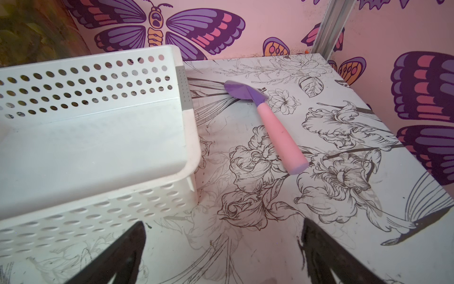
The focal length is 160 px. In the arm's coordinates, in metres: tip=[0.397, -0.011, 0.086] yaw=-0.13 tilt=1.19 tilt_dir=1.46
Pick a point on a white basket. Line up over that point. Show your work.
White basket: pixel (100, 145)
Spot straight below the gripper: (225, 253)
Offset right in the image ≈ -0.178 m
Offset up in the image ≈ 0.117 m
Image right, in the arm's axes = (cos(yaw), sin(yaw)) = (cos(-0.13), sin(-0.13)) = (0.992, -0.130)
Image up, in the arm's axes = (-sin(yaw), cos(yaw)) = (0.130, 0.992)
Move = offset right × image right + offset up × image up = -0.178 × (0.992, -0.130) + 0.117 × (0.130, 0.992) = (-0.161, 0.139) m
Target = tip + move = (0.397, -0.011) + (-0.161, 0.139) = (0.236, 0.128) m
Length of the move = √((-0.161)² + 0.139²) = 0.213 m
Already lined up (within 0.02 m)? 0.213 ≥ 0.02, so no
